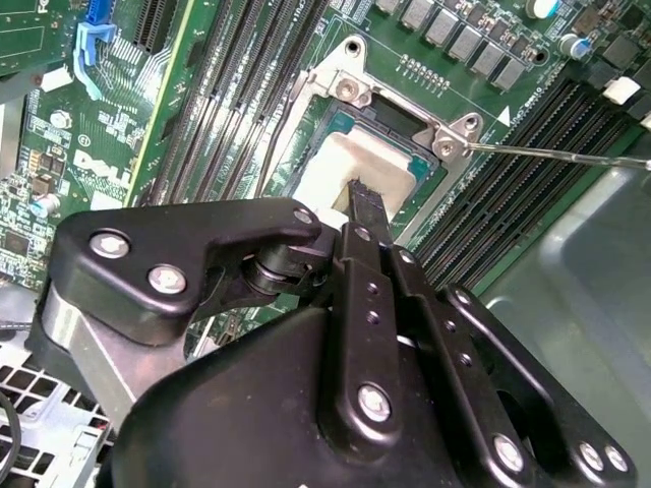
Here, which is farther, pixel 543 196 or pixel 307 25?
pixel 543 196

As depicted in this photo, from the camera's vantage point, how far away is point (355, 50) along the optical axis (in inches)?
5.87

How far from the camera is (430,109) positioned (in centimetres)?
15.9

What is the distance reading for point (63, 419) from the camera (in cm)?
23.6

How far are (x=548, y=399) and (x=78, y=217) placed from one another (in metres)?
0.109

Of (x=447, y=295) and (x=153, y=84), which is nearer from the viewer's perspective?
(x=447, y=295)

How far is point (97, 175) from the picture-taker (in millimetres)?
180

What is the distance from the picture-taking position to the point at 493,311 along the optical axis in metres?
0.199

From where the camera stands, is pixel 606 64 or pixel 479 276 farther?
pixel 479 276

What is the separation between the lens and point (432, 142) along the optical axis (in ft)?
0.534

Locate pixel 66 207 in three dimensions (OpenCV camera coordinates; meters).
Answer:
(-0.123, -0.016, 0.190)

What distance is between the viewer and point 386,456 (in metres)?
0.064

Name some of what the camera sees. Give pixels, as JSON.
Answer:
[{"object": "thin locking lever", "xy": [570, 155]}]

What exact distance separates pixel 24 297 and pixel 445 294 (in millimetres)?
249

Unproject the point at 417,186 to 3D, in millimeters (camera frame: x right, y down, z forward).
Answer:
(40, -24, 172)

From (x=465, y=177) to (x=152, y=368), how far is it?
0.484 feet

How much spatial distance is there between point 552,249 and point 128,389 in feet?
0.600

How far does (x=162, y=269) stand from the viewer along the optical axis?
0.238ft
